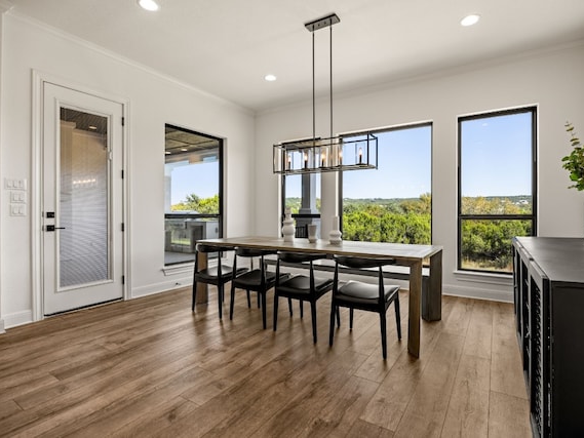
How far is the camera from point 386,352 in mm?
2478

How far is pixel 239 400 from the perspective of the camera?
189 cm

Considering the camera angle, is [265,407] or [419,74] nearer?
[265,407]

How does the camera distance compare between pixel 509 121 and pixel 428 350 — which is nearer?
pixel 428 350

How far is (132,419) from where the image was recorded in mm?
1725

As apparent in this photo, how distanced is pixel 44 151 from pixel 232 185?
276 cm

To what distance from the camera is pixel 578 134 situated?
355 cm

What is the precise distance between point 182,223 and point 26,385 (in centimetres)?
300

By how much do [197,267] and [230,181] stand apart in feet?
7.26

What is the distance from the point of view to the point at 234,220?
5696mm

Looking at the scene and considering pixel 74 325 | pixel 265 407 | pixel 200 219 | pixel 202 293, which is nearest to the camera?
pixel 265 407

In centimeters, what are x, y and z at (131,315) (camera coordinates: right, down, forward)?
(-169, 102, 345)

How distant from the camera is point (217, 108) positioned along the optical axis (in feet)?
17.4

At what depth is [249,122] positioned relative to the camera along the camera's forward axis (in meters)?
5.99

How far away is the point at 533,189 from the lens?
3862 millimetres

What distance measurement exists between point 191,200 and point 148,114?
1363 millimetres

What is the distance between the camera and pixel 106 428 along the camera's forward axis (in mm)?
1650

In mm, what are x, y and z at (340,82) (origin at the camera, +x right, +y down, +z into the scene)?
(689, -1955, 4672)

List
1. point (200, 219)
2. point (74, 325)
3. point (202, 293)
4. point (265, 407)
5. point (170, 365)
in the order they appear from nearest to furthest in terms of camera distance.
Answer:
point (265, 407), point (170, 365), point (74, 325), point (202, 293), point (200, 219)

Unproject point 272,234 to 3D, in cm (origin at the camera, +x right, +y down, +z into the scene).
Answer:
(-35, 27, 582)

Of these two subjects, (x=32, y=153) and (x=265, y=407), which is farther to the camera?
(x=32, y=153)

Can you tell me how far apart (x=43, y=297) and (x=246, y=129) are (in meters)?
3.94

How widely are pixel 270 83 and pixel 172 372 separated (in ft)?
13.0
